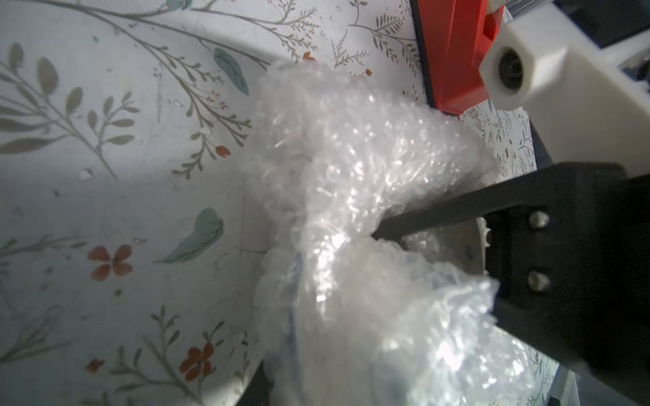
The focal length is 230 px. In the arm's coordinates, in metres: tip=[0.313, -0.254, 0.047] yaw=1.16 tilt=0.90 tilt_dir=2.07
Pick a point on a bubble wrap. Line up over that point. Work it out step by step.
Bubble wrap: at (375, 323)
Spot straight below the gripper: (288, 315)
Gap right in the picture ≈ -0.006 m (as if seen from straight overhead; perspective puts the point's pixel right of the landing spot)
Gap up in the picture ≈ 0.011 m (as if seen from straight overhead; perspective puts the point's pixel below the landing spot)
Picture right, in the arm's axes = (cos(yaw), sin(yaw)) = (cos(1.16), sin(1.16)) = (0.399, 0.917)
Picture up, in the arm's axes = (-sin(yaw), cos(yaw)) = (-0.917, 0.399)
Move = gap right · picture right + gap up · picture up = -0.006 · (0.399, 0.917) + 0.011 · (-0.917, 0.399) = (-0.012, -0.001) m
New position = tip + move = (0.313, -0.254) + (-0.012, -0.001) = (0.301, -0.255) m
Distance to move = √((-0.012)² + (-0.001)²) = 0.012 m
Lined up before the move (within 0.02 m)? 0.012 < 0.02, so yes
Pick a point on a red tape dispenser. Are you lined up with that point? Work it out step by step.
Red tape dispenser: at (457, 32)
Spot straight below the gripper: (288, 315)
Gap right in the picture ≈ 0.143 m
Gap up in the picture ≈ 0.215 m
Picture right, in the arm's axes = (cos(yaw), sin(yaw)) = (cos(1.16), sin(1.16)) = (0.399, 0.917)
Picture up, in the arm's axes = (-sin(yaw), cos(yaw)) = (-0.917, 0.399)
Move = gap right · picture right + gap up · picture up = 0.143 · (0.399, 0.917) + 0.215 · (-0.917, 0.399) = (-0.140, 0.217) m
New position = tip + move = (0.313, -0.254) + (-0.140, 0.217) = (0.173, -0.037) m
Distance to move = √((-0.140)² + 0.217²) = 0.258 m
Lined up (within 0.02 m)? 0.258 ≥ 0.02, so no
